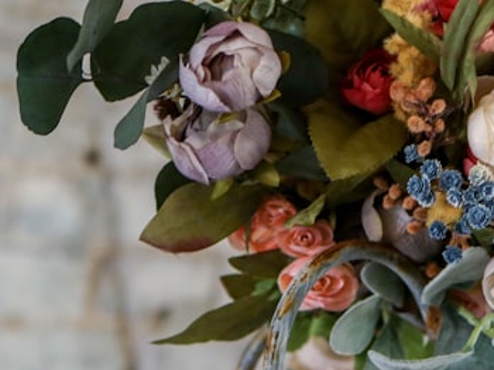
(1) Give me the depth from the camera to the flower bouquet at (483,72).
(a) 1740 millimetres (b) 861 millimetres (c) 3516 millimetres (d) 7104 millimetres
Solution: b
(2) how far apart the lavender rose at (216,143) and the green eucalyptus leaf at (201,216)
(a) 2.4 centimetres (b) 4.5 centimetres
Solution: b
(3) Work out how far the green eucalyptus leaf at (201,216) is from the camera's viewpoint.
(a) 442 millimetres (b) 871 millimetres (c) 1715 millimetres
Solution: b
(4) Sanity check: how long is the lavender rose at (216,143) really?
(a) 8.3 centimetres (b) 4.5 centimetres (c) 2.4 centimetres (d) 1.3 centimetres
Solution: b
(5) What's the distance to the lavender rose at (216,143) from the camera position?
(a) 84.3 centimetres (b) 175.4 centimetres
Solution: a
